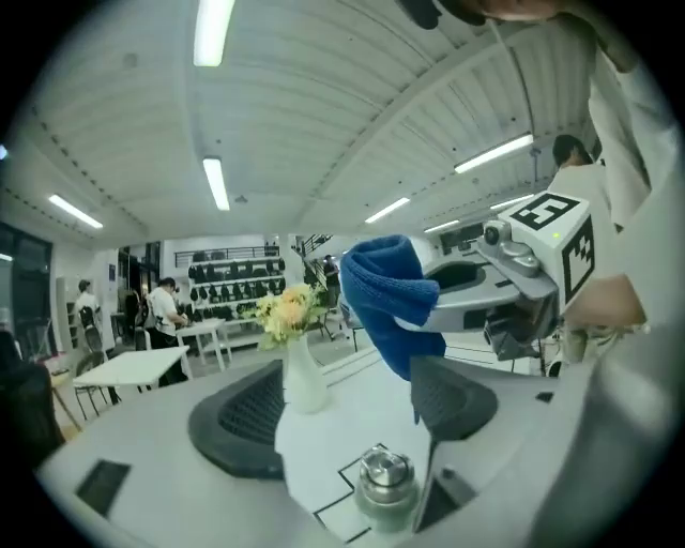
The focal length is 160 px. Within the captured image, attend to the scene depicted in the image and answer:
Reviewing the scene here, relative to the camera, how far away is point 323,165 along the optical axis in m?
2.063

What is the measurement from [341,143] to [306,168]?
2.137ft

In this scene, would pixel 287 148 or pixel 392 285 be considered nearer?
pixel 392 285

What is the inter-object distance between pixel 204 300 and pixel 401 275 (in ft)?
11.649

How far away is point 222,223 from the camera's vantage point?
2981 mm

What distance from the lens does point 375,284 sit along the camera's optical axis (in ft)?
0.348

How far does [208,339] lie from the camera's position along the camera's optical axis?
105.62 inches

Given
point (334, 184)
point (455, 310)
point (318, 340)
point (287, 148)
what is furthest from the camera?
point (318, 340)

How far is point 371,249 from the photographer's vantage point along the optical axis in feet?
0.396

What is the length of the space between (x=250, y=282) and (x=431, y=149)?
12.462 feet

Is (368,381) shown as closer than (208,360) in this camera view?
Yes

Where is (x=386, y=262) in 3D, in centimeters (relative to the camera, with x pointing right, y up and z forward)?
(3.0, 1.1, 11.2)

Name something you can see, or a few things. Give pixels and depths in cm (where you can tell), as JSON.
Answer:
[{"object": "vase", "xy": [302, 380], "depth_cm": 33.2}, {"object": "drink container", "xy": [385, 483]}]

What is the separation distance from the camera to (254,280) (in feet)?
9.703

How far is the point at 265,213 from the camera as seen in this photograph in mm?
3117

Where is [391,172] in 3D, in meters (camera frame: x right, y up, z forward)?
(0.759, 1.717, 2.317)

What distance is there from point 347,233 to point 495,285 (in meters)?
4.492

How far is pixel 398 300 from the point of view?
102 mm
